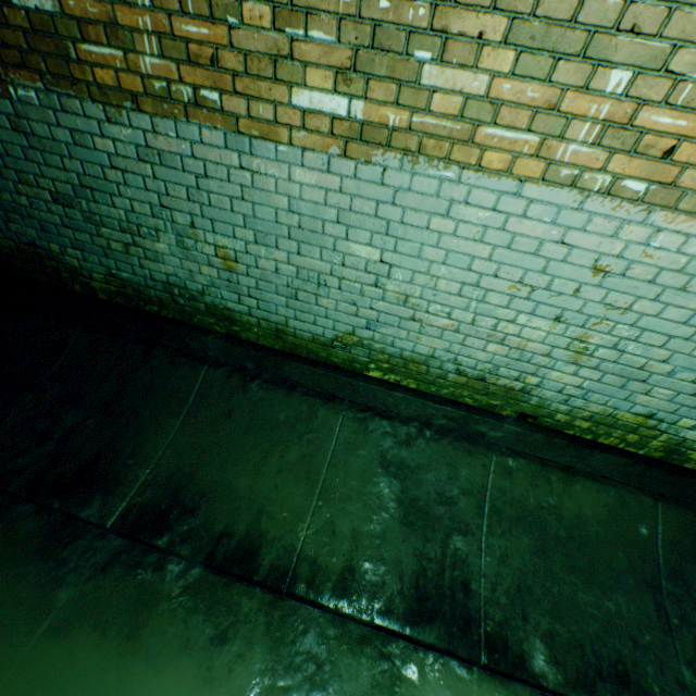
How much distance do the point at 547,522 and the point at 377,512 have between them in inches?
50.1

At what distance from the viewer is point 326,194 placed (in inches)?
80.8

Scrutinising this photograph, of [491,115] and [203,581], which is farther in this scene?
[203,581]

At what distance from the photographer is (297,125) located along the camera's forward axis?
186cm

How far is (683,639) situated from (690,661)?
4.3 inches

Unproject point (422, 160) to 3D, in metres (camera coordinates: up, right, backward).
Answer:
(0.98, 0.39, -1.81)

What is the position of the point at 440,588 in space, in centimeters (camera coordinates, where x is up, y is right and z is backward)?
(-160, 62, -231)

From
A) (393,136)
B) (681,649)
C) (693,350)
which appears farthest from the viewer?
(681,649)

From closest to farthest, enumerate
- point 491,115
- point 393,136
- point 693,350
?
point 491,115 < point 393,136 < point 693,350

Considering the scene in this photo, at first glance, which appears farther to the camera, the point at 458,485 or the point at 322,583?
the point at 458,485

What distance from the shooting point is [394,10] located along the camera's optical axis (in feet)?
4.79

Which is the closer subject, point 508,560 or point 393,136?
point 393,136

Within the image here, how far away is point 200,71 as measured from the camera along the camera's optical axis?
181 cm

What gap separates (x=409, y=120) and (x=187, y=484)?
2.74m

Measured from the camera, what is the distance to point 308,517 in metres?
2.52

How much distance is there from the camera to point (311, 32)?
1.58 metres

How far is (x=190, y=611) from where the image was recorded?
2.15 m

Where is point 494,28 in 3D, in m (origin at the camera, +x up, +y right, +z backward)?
(1.30, 0.60, -1.42)

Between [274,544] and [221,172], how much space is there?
244cm

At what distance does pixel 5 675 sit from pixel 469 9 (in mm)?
3888

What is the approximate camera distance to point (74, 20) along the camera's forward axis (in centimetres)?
181

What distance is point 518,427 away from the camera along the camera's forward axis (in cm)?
270

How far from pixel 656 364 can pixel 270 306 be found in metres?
2.63
